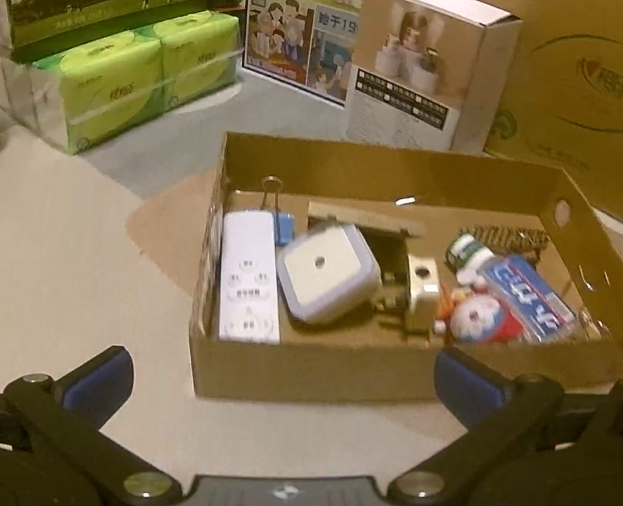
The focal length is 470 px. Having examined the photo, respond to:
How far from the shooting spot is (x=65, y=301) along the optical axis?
0.304m

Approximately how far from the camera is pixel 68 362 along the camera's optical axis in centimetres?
26.9

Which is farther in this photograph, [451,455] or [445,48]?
[445,48]

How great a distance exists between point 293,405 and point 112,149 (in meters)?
0.332

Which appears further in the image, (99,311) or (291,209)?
(291,209)

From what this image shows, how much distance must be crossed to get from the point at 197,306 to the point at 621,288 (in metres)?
0.330

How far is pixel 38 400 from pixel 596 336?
15.99 inches

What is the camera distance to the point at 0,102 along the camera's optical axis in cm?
48.3

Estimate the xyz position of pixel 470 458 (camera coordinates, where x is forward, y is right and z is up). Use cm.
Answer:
(6.8, 2.7, -3.4)

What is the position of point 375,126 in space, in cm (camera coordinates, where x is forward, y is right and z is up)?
(48.1, 6.9, 13.4)

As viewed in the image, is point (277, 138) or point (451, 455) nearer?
point (451, 455)

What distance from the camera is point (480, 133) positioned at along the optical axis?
0.495m

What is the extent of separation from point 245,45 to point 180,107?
163 millimetres

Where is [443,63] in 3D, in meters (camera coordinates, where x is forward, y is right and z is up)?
(0.393, 0.124, 0.174)

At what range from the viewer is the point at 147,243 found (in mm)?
359

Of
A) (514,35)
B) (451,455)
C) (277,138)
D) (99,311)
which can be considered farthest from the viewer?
(514,35)

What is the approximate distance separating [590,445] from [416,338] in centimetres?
26.1

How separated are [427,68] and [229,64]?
277 mm

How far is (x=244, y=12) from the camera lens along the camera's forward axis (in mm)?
590

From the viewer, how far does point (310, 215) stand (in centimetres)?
31.6

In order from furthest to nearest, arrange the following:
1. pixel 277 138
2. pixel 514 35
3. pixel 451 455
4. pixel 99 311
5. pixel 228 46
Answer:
pixel 228 46, pixel 514 35, pixel 277 138, pixel 99 311, pixel 451 455

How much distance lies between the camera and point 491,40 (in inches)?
14.80

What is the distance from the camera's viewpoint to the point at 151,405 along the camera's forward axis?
26.0 cm
